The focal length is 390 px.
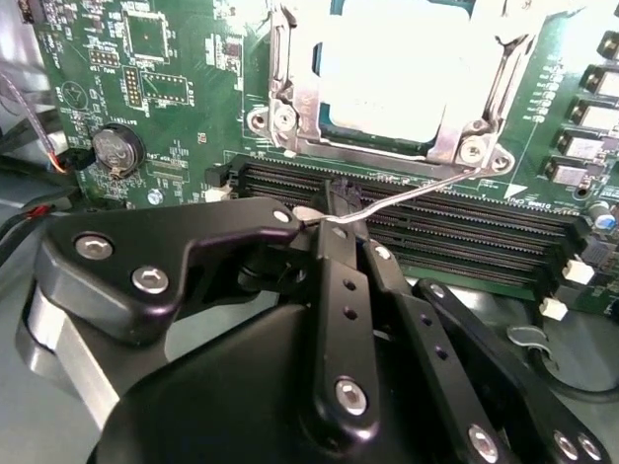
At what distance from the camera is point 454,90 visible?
0.13 m

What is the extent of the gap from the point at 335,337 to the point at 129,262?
0.04 m

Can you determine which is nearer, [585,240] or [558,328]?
[585,240]

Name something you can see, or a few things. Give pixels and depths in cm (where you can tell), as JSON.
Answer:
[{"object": "thin wire lever", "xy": [407, 196]}, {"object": "cover", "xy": [456, 127], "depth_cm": 13.5}, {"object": "cpu", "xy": [387, 63], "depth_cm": 12.6}]

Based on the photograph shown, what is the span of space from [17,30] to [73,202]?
80 millimetres

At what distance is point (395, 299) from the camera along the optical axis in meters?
0.10

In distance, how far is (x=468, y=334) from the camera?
10.4cm

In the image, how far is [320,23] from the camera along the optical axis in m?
0.12

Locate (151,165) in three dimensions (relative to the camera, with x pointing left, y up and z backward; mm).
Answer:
(74, 31, -181)

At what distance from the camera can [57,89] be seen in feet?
0.55

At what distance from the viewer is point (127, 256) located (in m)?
0.07

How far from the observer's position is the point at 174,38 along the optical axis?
145mm

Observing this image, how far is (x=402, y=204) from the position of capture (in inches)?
6.39

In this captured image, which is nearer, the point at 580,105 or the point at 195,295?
the point at 195,295

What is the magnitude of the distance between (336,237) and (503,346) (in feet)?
0.18

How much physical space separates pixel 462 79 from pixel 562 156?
0.157ft

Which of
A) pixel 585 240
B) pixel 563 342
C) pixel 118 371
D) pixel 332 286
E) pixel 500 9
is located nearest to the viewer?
pixel 118 371

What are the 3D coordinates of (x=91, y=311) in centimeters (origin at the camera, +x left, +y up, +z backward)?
(3.8, -1.4, -6.8)
